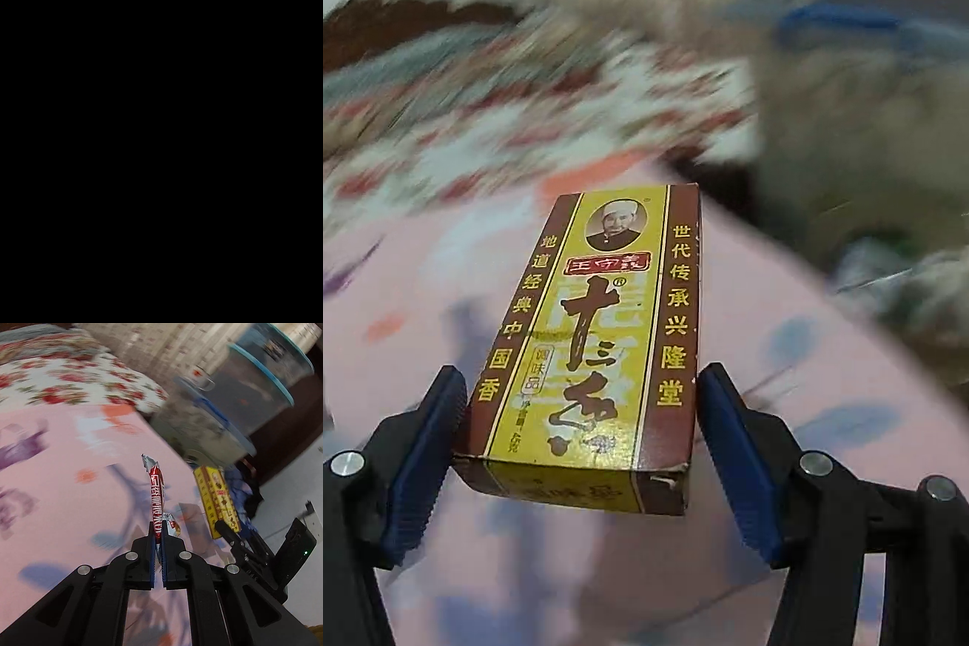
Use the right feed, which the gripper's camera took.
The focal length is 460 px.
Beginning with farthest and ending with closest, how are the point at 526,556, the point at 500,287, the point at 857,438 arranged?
1. the point at 500,287
2. the point at 857,438
3. the point at 526,556

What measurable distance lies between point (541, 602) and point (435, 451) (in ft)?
0.32

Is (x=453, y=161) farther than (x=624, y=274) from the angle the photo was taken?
Yes

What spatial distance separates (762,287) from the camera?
0.29 m

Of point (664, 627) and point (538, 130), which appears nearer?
point (664, 627)

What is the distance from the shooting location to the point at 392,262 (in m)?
0.38

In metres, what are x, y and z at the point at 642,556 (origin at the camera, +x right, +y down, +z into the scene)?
(0.002, 0.093, 0.165)

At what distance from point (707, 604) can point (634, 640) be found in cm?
3.0

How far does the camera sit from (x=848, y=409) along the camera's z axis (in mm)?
211

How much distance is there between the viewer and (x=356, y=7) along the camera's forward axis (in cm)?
148.0

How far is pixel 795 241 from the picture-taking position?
2.042ft

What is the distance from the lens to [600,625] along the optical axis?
141 millimetres

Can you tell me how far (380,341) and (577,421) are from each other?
0.788 feet

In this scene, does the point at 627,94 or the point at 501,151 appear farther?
the point at 627,94

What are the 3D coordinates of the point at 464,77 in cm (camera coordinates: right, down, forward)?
(-63.2, -86.6, 135.7)

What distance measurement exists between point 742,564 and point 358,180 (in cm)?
110.0

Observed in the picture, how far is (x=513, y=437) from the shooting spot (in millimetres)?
104

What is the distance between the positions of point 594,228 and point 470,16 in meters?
2.45

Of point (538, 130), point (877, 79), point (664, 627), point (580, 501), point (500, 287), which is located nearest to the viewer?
point (580, 501)

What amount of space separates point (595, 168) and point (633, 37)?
4.376 feet

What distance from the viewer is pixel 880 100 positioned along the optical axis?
390mm

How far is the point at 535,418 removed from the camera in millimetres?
108

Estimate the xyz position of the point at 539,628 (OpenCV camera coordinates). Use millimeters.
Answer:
(-35, 116, 140)
